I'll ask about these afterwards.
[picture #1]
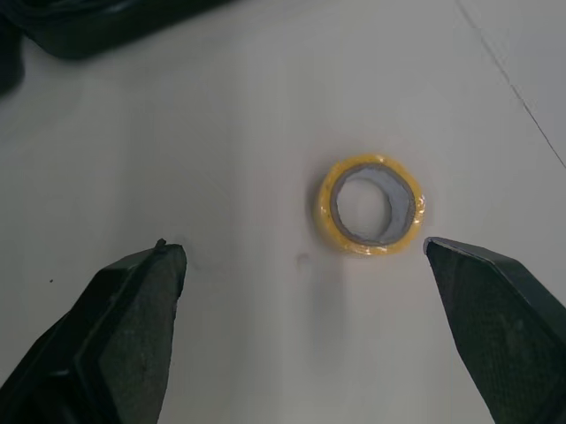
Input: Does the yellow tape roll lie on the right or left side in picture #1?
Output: right
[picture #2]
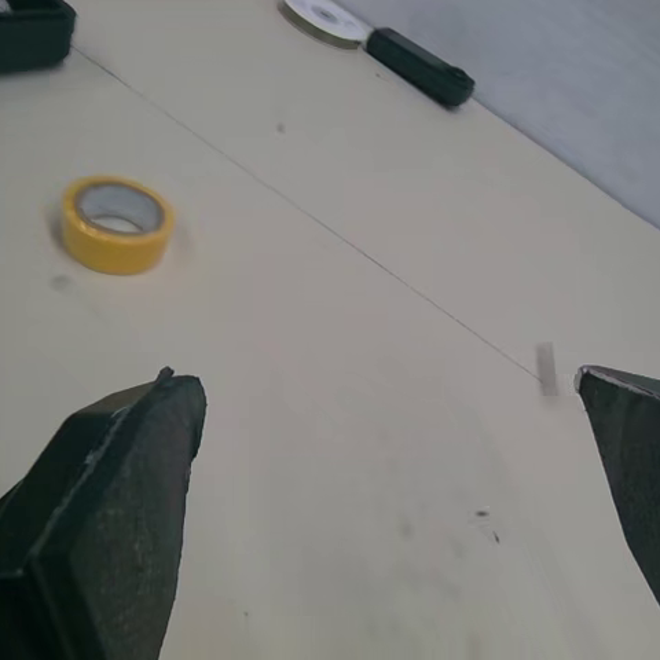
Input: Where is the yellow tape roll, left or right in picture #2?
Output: left
